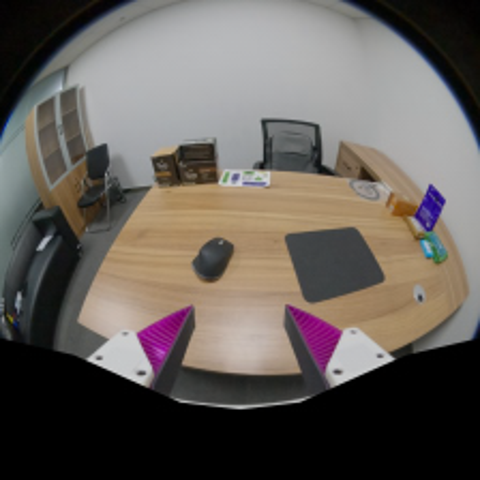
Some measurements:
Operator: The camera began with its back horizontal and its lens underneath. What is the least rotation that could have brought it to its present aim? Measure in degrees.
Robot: 43 degrees
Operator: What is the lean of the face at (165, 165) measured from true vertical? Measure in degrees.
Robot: 1 degree
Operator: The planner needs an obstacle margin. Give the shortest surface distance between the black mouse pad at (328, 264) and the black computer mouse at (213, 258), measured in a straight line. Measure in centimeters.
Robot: 14 centimetres
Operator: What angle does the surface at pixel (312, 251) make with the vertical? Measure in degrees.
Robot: 88 degrees
